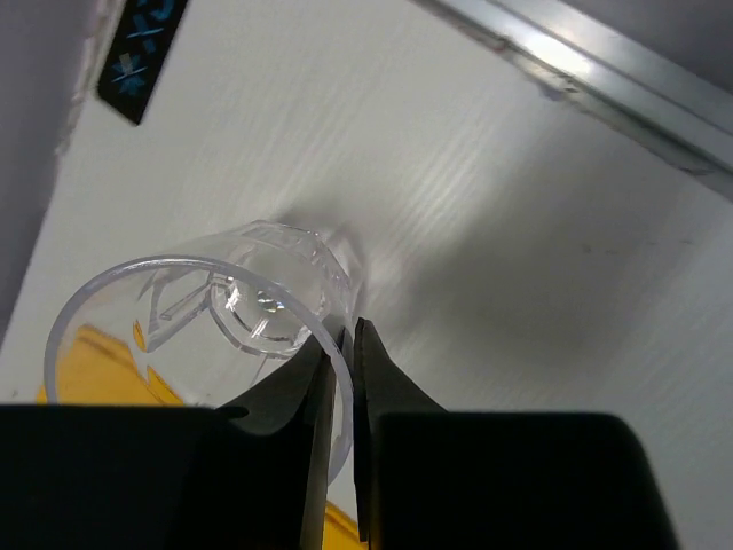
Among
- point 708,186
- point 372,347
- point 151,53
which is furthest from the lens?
point 151,53

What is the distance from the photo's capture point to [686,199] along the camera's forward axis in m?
0.162

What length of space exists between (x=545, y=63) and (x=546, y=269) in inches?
3.17

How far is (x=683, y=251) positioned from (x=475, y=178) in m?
0.082

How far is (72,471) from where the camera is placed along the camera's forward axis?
31 millimetres

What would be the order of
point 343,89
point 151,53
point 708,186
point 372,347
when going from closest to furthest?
point 372,347 < point 708,186 < point 343,89 < point 151,53

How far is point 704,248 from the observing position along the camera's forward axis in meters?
0.163

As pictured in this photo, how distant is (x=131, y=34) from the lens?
220 mm

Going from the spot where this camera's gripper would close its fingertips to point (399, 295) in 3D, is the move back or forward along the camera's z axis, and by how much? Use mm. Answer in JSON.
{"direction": "forward", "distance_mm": 53}

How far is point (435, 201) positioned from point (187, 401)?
172 millimetres

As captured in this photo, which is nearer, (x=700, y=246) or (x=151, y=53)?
(x=700, y=246)

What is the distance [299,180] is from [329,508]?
0.555 ft

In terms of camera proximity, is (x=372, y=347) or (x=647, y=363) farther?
(x=647, y=363)

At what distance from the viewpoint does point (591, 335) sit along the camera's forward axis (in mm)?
181

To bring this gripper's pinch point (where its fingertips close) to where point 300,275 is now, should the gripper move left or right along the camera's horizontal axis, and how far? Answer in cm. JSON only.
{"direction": "left", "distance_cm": 2.3}

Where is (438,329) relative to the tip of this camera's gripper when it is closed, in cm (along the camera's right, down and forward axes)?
(3.8, 0.5, 5.1)

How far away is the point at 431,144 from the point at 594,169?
0.064 metres

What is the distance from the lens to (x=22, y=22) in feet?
0.708

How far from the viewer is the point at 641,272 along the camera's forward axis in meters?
0.171

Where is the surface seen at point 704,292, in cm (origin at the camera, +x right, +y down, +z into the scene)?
(12.7, 0.4, 16.6)

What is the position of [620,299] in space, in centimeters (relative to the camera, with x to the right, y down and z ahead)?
(10.0, 0.7, 17.6)

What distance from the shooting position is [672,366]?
17.5 cm

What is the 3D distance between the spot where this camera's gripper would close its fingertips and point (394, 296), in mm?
58

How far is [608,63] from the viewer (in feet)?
0.542

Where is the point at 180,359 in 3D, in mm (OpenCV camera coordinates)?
(-100, 42, 240)

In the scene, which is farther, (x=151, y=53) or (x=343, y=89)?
(x=151, y=53)

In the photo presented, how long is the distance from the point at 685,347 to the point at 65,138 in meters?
0.320
